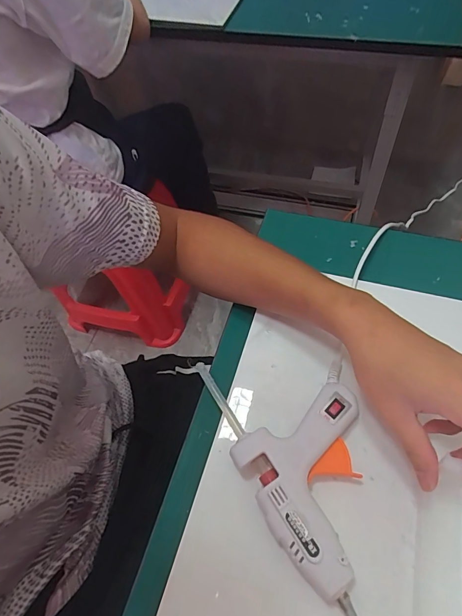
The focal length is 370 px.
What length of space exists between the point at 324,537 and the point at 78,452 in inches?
9.73

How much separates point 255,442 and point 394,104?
786 mm

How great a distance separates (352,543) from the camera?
26.8 cm

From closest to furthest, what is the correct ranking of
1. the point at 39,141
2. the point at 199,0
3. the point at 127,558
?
1. the point at 39,141
2. the point at 127,558
3. the point at 199,0

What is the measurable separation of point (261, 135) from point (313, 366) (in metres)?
1.432

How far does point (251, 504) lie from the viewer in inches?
11.48

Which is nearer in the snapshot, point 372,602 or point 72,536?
point 372,602

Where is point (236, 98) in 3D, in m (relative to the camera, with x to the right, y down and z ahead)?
(0.031, -0.790, 1.420)

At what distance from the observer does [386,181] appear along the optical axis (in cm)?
166.7

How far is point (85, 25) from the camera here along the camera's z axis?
1.886 feet

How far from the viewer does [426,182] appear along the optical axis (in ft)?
5.091

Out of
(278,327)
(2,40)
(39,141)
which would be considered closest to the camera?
(39,141)

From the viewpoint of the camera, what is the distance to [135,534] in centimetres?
48.7

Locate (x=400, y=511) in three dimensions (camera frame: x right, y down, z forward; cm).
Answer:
(13.1, 15.6, 27.1)

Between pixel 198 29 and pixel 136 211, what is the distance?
1.971ft

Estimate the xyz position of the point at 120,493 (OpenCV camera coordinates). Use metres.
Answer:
(-0.144, 0.247, 0.508)

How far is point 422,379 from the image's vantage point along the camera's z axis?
0.742ft

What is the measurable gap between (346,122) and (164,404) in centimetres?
109.3

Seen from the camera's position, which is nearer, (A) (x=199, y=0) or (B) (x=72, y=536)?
(B) (x=72, y=536)

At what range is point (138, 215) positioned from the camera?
331 mm

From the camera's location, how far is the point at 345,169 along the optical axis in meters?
1.475

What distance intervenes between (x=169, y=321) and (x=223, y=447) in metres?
0.918

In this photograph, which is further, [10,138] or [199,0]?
[199,0]
